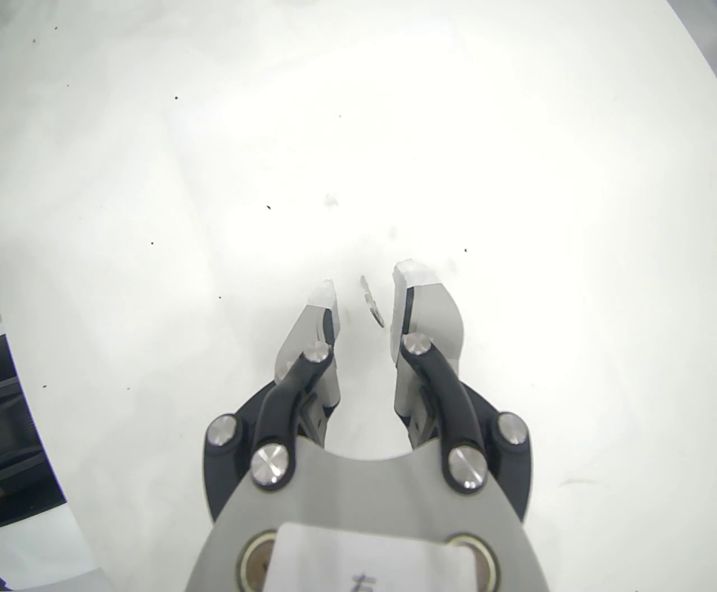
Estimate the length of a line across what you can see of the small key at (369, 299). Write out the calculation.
Physical size ~ 3.1 cm
Endpoints: (360, 277), (382, 328)
Apparent size = sqrt((382 - 360)**2 + (328 - 277)**2) = 56 px
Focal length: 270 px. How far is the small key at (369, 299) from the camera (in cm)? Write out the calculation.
Distance = focal length * physical size / apparent size = 270 * 3.1 / 56 = 14.9 cm
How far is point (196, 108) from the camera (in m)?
0.161
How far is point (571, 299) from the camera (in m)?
0.159
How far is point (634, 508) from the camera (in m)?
0.149
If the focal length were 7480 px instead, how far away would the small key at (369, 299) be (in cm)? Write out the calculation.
Distance = focal length * physical size / apparent size = 7480 * 3.1 / 56 = 414.1 cm
